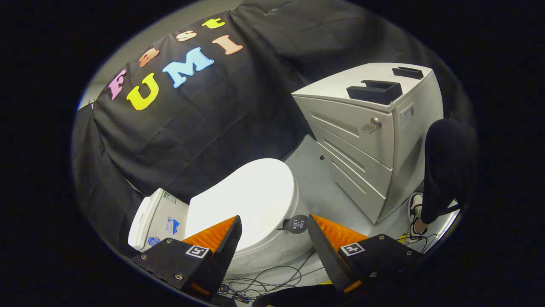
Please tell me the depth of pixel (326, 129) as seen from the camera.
38 cm.
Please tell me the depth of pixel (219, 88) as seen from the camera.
86 cm.
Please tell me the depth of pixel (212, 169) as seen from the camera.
105 cm.
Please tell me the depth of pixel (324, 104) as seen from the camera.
27 cm.
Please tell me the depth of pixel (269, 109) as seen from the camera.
109 cm.
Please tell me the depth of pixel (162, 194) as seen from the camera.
41 cm.
